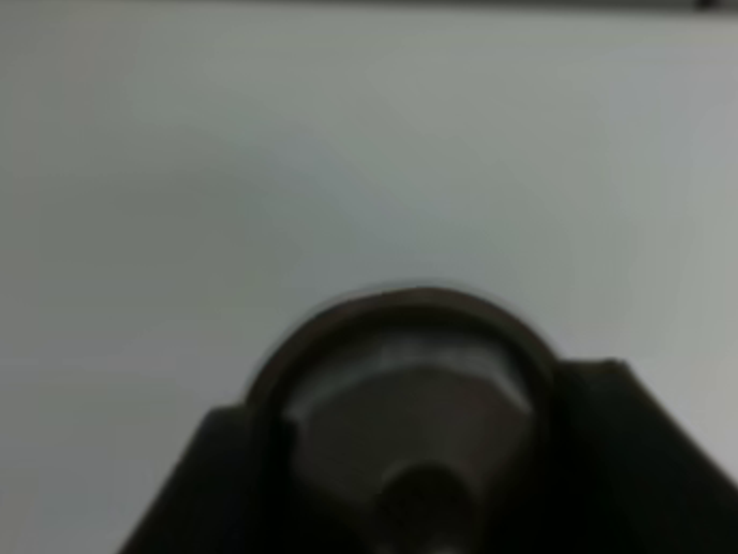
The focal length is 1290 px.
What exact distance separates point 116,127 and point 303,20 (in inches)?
1.65

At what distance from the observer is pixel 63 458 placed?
8.69 inches

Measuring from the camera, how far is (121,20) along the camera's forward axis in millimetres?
253

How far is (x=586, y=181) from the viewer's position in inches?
9.56

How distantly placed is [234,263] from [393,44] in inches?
2.14

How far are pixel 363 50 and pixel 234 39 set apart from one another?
2.5 cm

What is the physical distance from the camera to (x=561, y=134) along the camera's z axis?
0.246 meters

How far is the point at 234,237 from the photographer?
0.781 ft

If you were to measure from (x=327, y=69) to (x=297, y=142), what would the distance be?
1.7 centimetres

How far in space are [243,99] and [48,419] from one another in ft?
0.227

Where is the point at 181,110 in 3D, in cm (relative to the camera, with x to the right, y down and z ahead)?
(-3.6, -3.2, 24.7)

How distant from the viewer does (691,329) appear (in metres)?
0.233

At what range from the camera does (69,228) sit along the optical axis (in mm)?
238

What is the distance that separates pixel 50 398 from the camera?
225 mm

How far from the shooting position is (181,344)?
9.07 inches

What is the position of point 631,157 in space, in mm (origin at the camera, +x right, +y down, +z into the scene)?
(50, -23, 245)

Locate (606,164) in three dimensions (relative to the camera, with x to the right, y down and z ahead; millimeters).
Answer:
(45, -21, 244)

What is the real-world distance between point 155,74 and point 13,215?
0.124ft
